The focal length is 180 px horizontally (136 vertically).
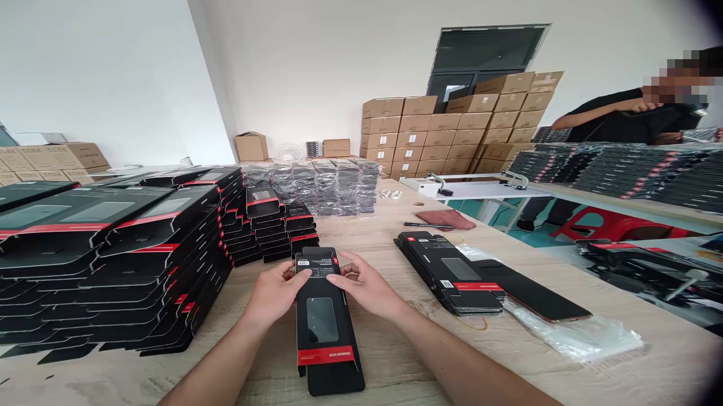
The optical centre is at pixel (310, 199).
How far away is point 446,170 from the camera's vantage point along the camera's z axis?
2.54 m

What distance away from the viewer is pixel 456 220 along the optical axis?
2.119ft

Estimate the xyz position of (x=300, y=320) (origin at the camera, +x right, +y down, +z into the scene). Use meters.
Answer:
(-0.016, 0.244, 0.275)

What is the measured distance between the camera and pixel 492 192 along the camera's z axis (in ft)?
3.60

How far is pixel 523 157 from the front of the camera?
3.664 ft

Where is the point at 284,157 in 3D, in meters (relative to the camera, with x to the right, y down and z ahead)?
(-0.250, -0.519, 1.639)

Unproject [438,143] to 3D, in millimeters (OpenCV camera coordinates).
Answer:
(1581, -942, 2247)

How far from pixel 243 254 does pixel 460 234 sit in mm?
666

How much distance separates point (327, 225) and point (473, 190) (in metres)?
1.06

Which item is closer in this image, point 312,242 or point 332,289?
point 332,289

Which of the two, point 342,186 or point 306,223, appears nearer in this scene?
point 306,223

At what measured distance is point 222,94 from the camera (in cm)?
180.6

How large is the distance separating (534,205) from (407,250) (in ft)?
7.51

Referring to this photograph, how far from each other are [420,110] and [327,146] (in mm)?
1133

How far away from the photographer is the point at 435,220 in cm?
65.1

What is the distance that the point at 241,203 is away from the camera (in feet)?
1.69

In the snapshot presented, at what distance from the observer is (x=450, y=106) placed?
2.34 m

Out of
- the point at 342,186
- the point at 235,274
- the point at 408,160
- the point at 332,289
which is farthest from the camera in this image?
the point at 408,160

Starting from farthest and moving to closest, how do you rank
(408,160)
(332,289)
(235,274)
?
(408,160) > (235,274) > (332,289)

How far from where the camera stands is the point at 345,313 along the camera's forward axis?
292mm

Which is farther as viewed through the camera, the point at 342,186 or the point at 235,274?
the point at 342,186

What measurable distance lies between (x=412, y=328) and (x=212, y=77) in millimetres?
2516

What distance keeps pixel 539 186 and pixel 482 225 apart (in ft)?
2.92
